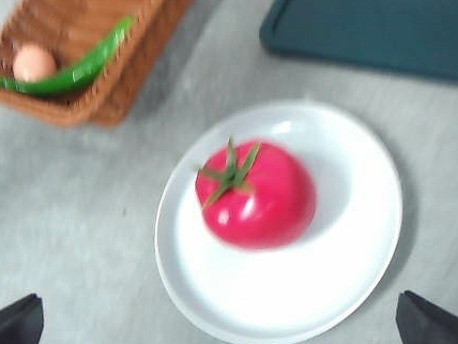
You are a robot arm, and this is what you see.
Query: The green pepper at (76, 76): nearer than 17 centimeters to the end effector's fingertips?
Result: Nope
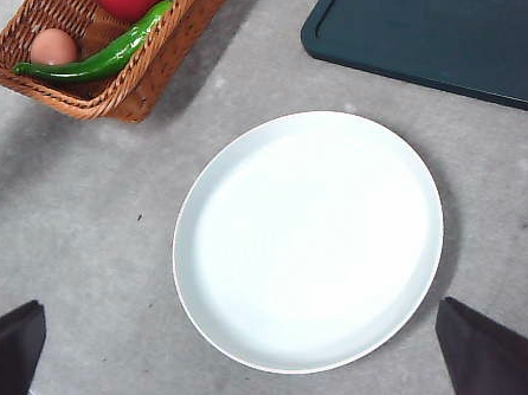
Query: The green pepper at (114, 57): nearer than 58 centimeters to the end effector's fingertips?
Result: Yep
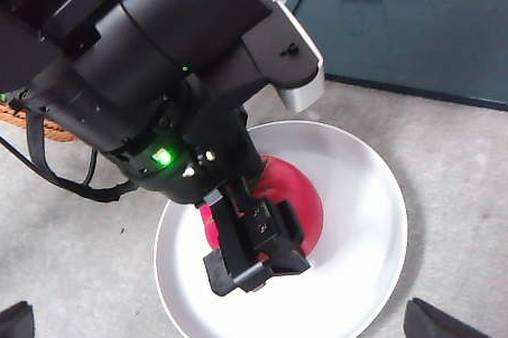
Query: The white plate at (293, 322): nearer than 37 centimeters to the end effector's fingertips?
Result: Yep
